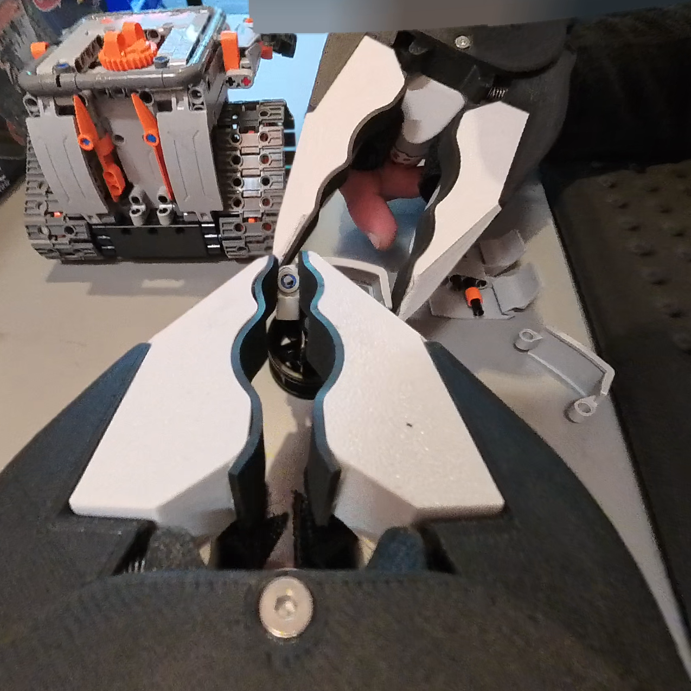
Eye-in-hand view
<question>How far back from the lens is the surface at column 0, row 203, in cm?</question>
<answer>29.4 cm</answer>
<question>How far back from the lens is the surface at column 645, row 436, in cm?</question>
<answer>20.2 cm</answer>
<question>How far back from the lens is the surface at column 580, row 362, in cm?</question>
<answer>21.6 cm</answer>
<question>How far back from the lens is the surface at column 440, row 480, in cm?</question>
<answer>7.2 cm</answer>
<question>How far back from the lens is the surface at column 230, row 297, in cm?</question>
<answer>10.6 cm</answer>
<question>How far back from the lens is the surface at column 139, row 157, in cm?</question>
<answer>21.3 cm</answer>
